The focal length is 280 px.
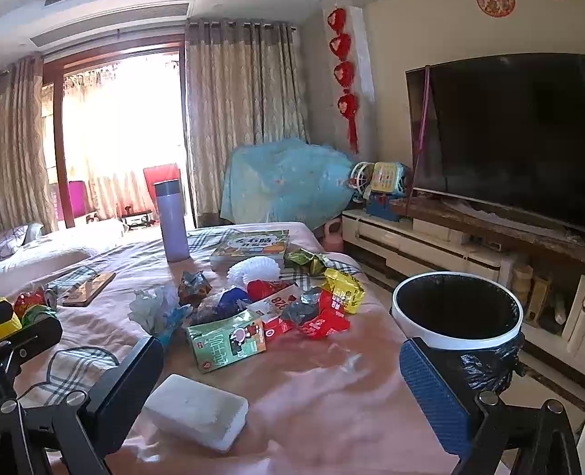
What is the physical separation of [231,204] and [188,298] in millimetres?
2046

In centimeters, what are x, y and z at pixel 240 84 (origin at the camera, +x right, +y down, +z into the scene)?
(-48.4, -148.2, 240.8)

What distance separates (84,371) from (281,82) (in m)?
2.888

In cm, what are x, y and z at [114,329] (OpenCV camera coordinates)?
(-27.9, 14.1, 36.1)

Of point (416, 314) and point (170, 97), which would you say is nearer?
point (416, 314)

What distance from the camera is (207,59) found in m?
2.196

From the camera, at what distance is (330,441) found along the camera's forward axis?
0.189 meters

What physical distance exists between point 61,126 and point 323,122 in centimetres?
263.1

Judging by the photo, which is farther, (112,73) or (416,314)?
(112,73)

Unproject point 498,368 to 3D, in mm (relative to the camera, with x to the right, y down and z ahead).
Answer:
(255, 152, 248)

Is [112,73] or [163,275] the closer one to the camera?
[163,275]

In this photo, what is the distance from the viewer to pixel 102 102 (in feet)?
9.001

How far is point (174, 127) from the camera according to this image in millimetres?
3146

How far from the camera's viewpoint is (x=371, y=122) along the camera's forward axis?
1916 millimetres

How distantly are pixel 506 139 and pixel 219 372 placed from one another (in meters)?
1.378

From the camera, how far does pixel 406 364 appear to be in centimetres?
9.6

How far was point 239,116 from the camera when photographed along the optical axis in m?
2.503

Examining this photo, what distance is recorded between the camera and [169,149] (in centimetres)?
333.2

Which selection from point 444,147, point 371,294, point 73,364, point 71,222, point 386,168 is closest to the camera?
point 73,364

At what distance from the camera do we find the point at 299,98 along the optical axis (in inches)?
105.27

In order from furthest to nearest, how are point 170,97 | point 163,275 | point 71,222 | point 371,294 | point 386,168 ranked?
1. point 170,97
2. point 71,222
3. point 386,168
4. point 163,275
5. point 371,294

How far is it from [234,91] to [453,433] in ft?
9.279

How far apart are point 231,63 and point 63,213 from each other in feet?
7.386
